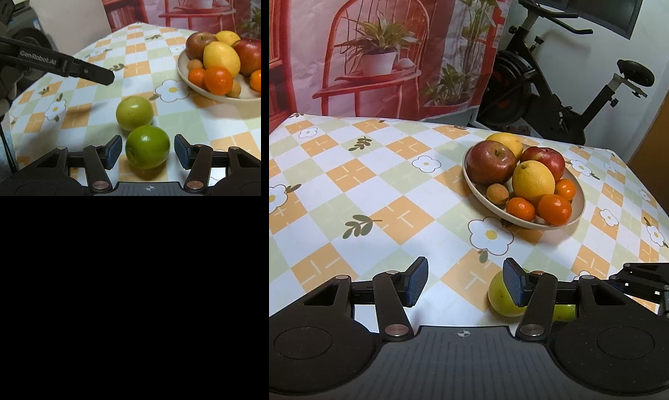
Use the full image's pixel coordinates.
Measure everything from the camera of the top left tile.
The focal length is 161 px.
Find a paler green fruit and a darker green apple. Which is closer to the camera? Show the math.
Paler green fruit: at (134, 113), depth: about 18.7 cm
Darker green apple: at (147, 146), depth: about 12.9 cm
Compare the depths: 12.9 < 18.7
Closer: darker green apple
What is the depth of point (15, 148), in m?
0.22
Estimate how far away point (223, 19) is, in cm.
77.5
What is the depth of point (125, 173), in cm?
16.7
